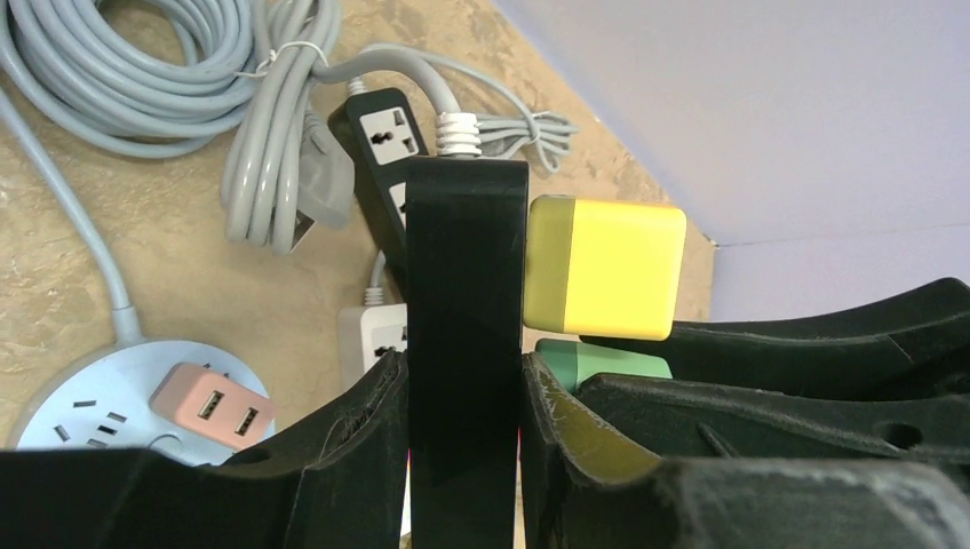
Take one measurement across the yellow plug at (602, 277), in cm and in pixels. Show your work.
Actual span ≈ 3.9 cm
Opposite edges: (597, 336), (609, 201)
Span in the image = √((609 − 597)² + (336 − 201)²) = 136 px
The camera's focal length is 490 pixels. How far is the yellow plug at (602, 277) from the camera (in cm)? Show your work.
Distance = focal length × actual span / span in the image = 490 × 3.9 / 136 = 14.1 cm
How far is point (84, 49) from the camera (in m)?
0.210
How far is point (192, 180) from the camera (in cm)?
27.8
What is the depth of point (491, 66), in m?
0.469
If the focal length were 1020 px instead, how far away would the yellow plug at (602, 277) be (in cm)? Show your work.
Distance = focal length × actual span / span in the image = 1020 × 3.9 / 136 = 29.2 cm
